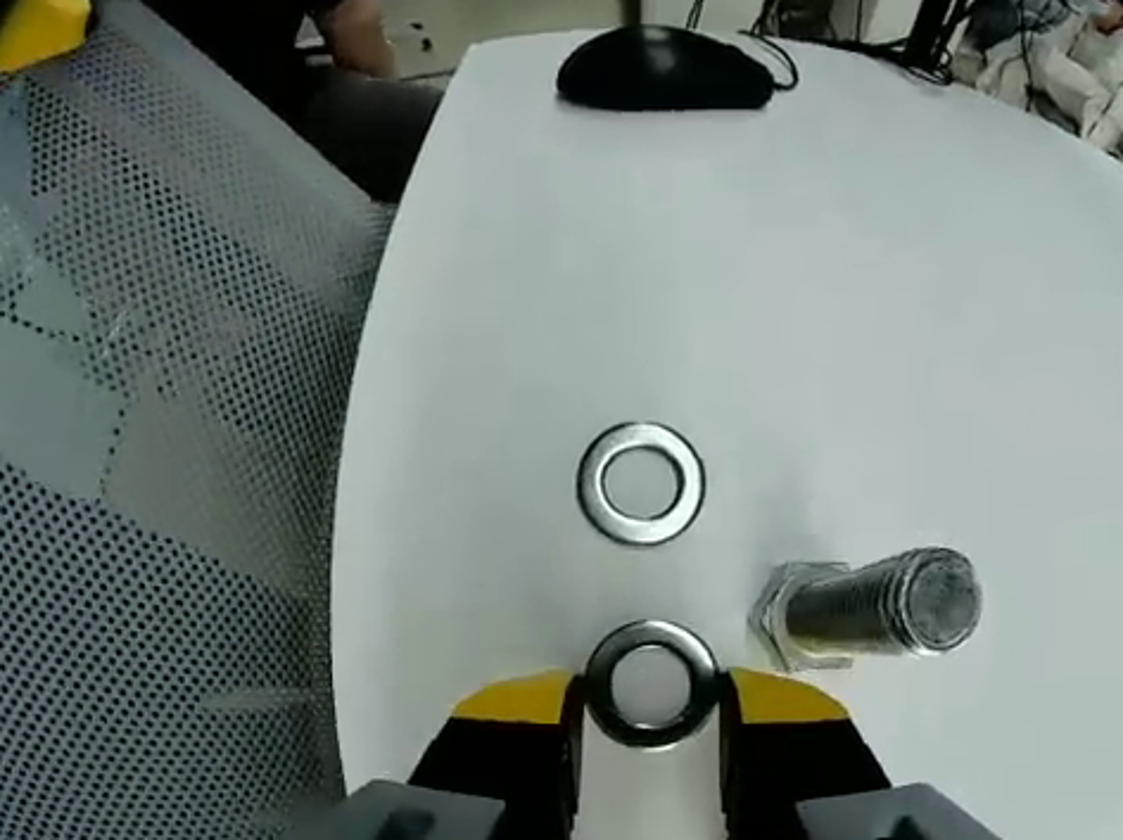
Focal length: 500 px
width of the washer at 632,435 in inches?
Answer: ~1.4 in
